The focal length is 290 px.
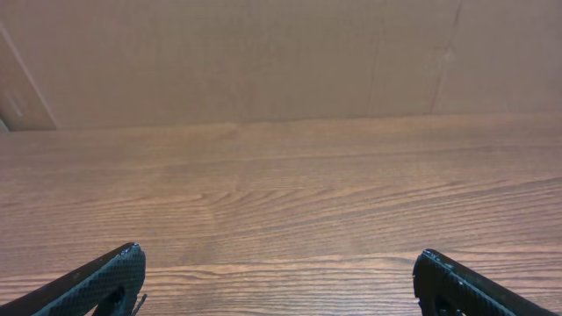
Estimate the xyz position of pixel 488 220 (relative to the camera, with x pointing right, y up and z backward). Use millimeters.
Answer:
(247, -74, -338)

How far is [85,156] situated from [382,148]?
20.48 inches

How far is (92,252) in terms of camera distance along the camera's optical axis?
0.310 m

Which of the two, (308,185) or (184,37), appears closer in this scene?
(308,185)

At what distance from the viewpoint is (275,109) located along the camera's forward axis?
600mm

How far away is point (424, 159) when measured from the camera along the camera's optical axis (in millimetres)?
463

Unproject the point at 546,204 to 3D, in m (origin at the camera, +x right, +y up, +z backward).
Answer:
(0.339, -0.058, -0.362)

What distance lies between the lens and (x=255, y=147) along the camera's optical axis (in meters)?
0.512

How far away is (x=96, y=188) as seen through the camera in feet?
1.355

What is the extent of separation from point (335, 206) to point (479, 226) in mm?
168

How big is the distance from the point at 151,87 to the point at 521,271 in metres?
0.622

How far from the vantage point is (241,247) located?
31.1 cm

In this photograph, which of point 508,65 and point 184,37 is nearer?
point 184,37

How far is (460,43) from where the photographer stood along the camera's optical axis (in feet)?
1.804

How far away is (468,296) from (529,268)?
300 mm

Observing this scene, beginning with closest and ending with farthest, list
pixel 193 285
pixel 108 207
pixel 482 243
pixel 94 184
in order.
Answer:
1. pixel 193 285
2. pixel 482 243
3. pixel 108 207
4. pixel 94 184

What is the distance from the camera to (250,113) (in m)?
0.602
